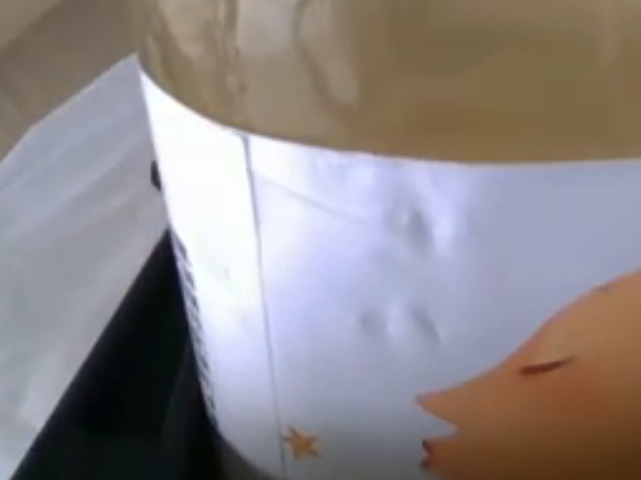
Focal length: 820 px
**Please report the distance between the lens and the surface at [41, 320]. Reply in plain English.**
Around 43.4 cm.

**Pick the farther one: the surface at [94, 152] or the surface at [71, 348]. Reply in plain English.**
The surface at [71, 348] is deeper.

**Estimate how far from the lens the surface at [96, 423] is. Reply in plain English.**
Maybe 8.2 cm.

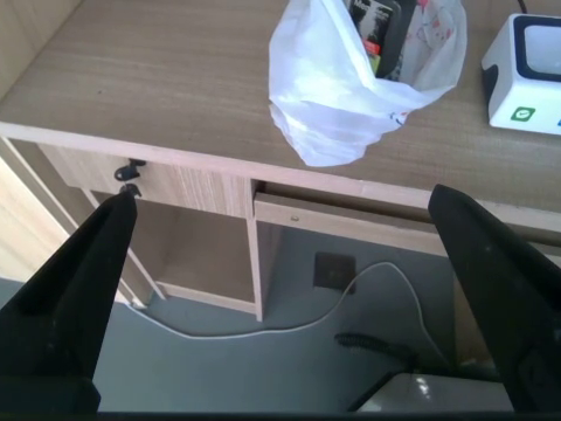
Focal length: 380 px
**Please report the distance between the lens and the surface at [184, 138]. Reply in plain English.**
Around 42.4 cm.

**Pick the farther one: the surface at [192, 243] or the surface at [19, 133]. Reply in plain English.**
The surface at [192, 243] is deeper.

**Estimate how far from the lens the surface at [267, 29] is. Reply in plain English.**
Maybe 54.1 cm.

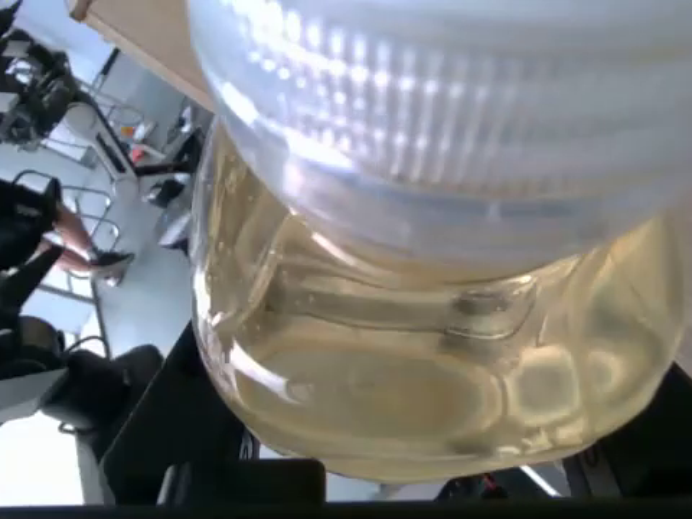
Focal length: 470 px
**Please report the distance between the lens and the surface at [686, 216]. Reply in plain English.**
Around 30.9 cm.

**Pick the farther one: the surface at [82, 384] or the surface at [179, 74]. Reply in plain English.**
The surface at [179, 74] is deeper.

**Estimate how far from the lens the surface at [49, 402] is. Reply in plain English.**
Maybe 51.9 cm.

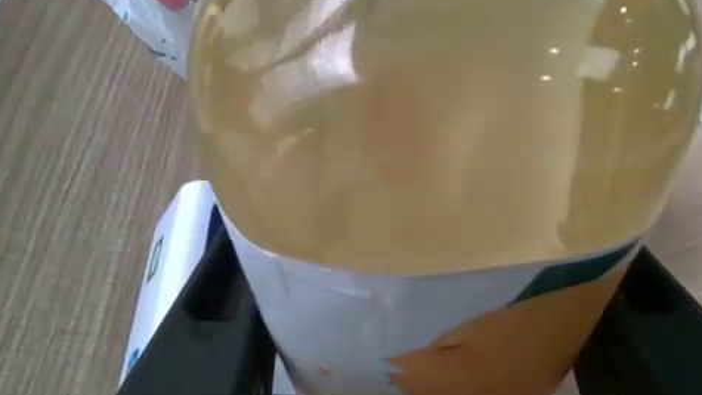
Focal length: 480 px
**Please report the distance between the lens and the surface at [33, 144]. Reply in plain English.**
Around 22.0 cm.

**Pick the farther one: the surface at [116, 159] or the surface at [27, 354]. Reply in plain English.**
The surface at [116, 159] is deeper.

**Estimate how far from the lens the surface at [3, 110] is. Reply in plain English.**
Maybe 22.2 cm.

